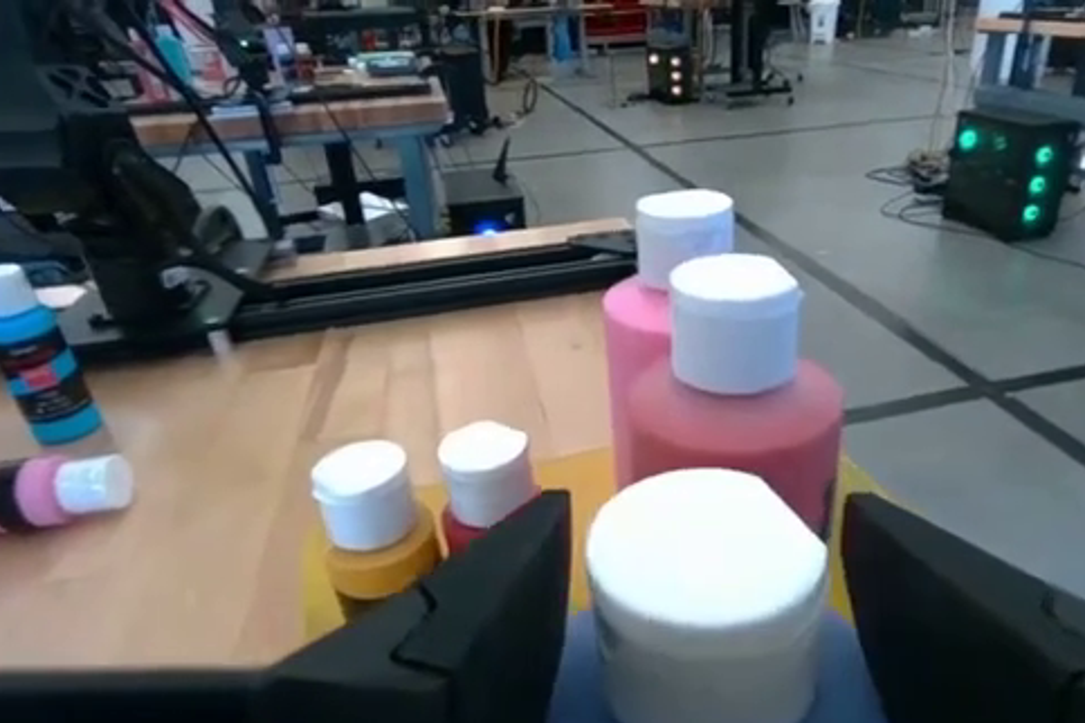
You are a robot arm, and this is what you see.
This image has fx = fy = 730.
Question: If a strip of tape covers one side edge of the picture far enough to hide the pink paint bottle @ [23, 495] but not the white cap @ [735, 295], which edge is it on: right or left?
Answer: left

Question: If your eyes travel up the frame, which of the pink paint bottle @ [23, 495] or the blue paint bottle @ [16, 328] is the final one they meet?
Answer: the blue paint bottle

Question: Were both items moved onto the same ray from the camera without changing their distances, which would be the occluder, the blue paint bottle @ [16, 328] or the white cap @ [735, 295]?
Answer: the white cap

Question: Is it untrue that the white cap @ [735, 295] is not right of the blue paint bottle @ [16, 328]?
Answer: yes

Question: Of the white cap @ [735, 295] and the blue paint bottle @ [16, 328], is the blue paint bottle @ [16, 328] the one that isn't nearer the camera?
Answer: yes

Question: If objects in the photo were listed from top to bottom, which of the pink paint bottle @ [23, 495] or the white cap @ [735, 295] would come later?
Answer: the pink paint bottle

